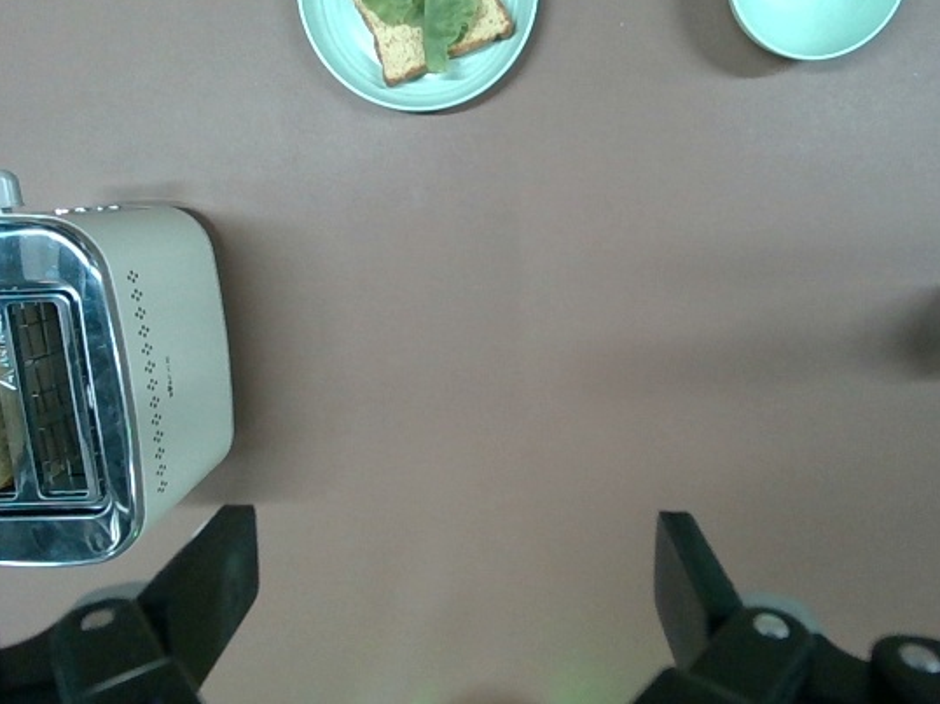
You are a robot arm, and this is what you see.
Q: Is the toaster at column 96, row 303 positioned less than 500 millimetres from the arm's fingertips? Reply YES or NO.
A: YES.
